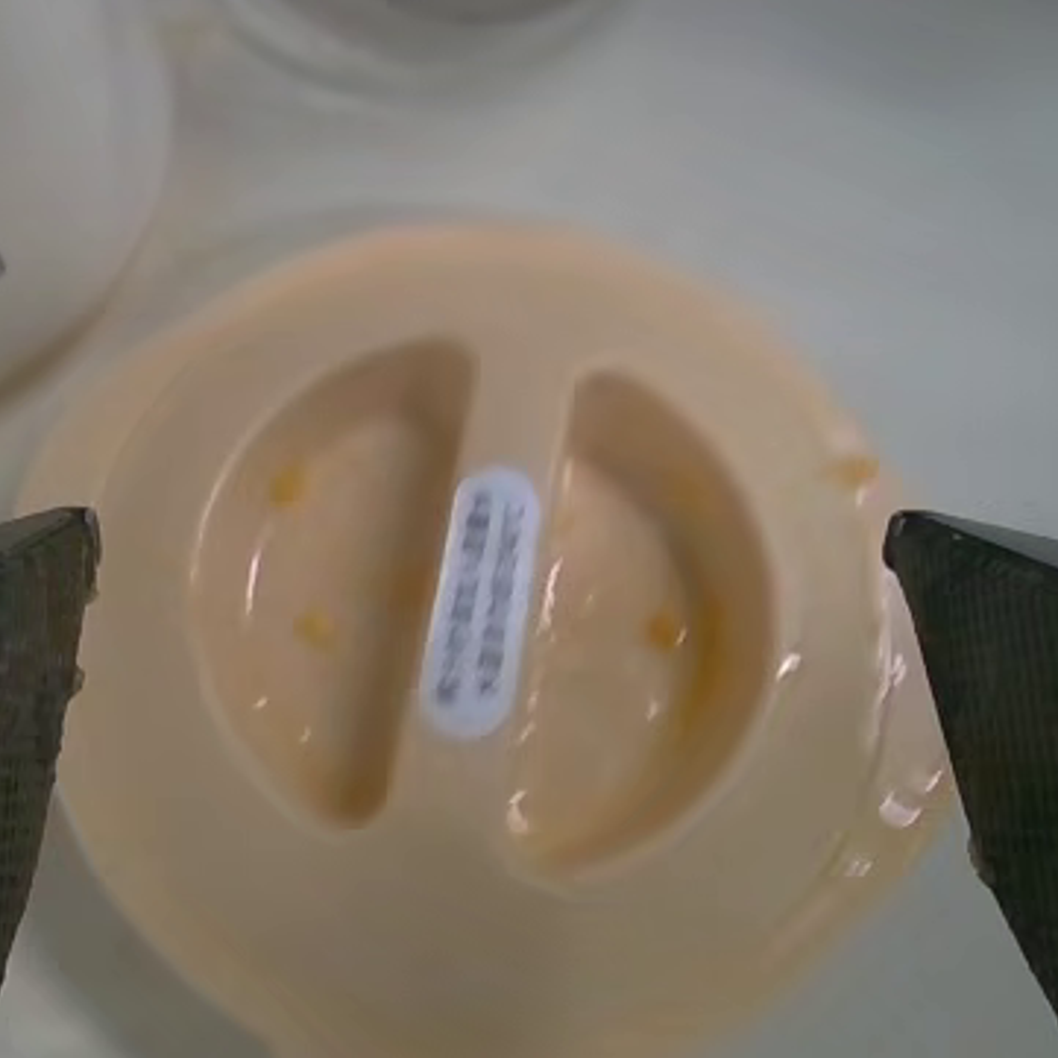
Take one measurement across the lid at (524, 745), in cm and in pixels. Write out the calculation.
Physical size: about 12.4 cm
Endpoints: (284, 265), (680, 1057)
Size in pixels = sqrt((680 - 284)^2 + (1057 - 265)^2) = 885 px
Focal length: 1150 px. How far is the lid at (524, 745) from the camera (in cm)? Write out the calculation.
Distance = focal length * physical size / size in pixels = 1150 * 12.4 / 885 = 16.1 cm
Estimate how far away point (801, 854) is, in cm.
14.5
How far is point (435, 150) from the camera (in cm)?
21.8
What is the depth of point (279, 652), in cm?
15.6
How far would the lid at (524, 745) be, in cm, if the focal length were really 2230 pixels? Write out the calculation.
Distance = focal length * physical size / size in pixels = 2230 * 12.4 / 885 = 31.2 cm
